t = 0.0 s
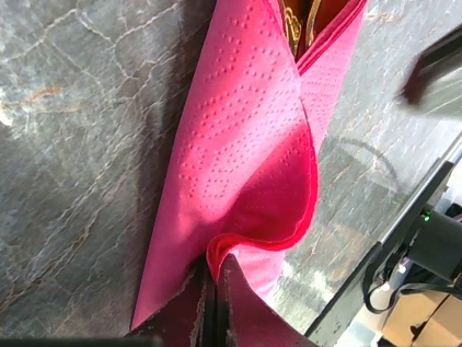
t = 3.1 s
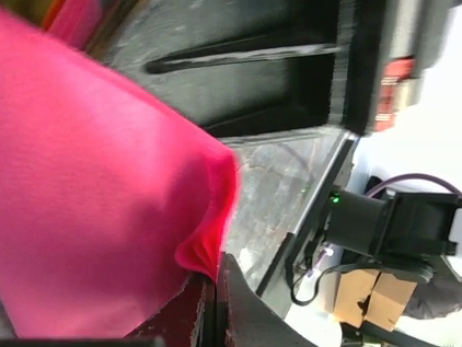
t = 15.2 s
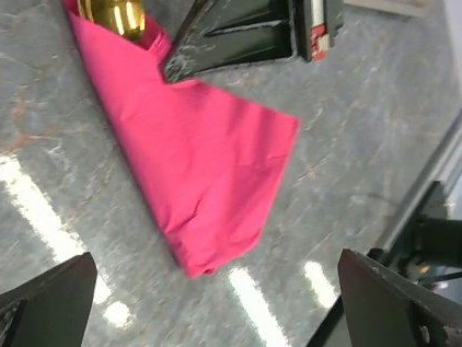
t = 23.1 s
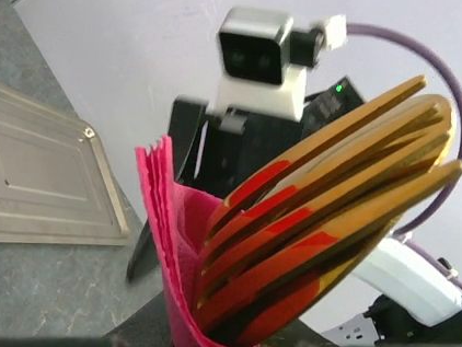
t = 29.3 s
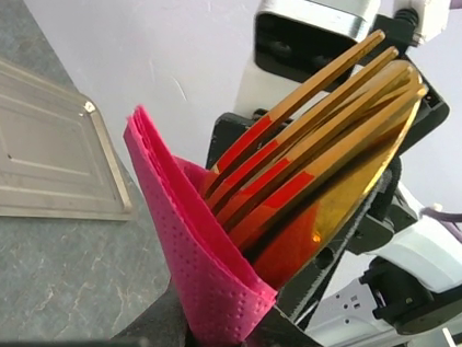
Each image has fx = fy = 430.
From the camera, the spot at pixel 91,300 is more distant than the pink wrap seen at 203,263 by 49.1 centimetres.
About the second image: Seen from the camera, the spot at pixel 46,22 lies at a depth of 10.3 centimetres.
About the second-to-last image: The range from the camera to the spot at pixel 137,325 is 8.4 centimetres.
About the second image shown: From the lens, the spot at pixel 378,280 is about 77.2 centimetres away.
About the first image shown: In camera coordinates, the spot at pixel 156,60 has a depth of 9.6 centimetres.
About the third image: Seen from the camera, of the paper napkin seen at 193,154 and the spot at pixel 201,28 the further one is the paper napkin seen at 193,154.
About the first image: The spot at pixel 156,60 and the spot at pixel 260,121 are 3.3 centimetres apart.
